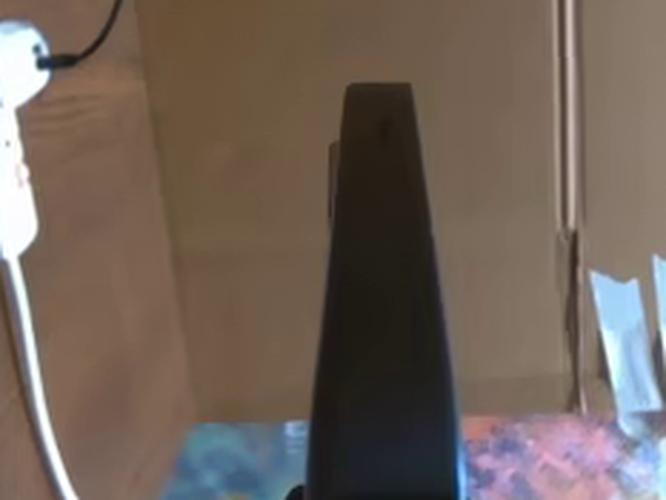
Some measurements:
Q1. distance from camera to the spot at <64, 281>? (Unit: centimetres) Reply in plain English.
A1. I'd estimate 76.5 centimeters.

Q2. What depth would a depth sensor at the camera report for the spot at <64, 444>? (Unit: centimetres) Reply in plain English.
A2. Depth: 75.2 centimeters.

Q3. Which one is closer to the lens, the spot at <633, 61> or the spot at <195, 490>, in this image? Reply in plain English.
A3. Pretty sure it's the spot at <633, 61>.

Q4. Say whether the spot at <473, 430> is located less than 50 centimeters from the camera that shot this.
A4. No.

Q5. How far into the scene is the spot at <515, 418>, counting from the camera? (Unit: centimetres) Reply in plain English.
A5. The depth is 107.7 centimeters.

